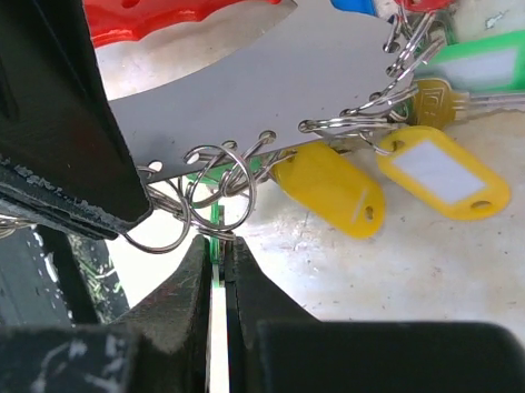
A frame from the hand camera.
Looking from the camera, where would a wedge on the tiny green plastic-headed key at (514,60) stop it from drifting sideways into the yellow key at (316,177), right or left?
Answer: left
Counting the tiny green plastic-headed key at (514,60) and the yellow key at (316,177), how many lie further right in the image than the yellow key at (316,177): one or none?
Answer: one
